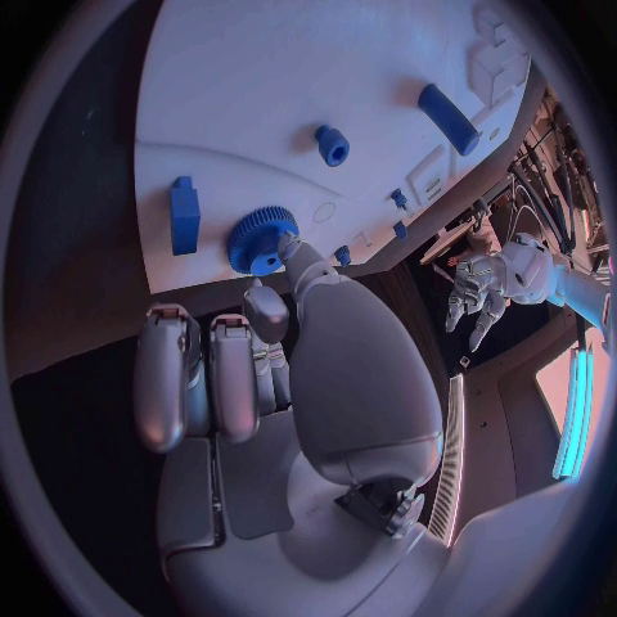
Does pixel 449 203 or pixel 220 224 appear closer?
pixel 220 224

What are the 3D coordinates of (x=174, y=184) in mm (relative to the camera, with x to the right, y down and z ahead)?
(-67, -52, 66)

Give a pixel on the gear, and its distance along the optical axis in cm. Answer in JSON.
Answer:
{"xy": [261, 237], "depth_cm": 12.1}

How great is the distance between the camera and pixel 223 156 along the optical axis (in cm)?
7.0

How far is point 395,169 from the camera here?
0.439 feet

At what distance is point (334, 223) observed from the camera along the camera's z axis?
0.180 m

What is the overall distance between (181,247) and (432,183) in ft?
0.895

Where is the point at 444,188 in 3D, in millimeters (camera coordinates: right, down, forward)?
(226, -155, 199)

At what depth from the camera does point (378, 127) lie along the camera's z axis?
8.4 centimetres

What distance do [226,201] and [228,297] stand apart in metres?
0.142

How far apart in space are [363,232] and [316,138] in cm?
17.6

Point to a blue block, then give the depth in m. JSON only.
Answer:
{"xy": [185, 214], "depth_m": 0.060}

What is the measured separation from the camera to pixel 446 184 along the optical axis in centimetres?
19.1

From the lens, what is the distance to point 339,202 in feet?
0.498

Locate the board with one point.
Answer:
(283, 90)

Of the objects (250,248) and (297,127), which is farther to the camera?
(250,248)

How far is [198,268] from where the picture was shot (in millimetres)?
136

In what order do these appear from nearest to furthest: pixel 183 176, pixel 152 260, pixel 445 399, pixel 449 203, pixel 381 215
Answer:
pixel 183 176, pixel 152 260, pixel 381 215, pixel 449 203, pixel 445 399

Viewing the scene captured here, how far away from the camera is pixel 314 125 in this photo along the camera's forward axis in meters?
0.069

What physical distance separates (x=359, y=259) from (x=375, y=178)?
0.221 metres
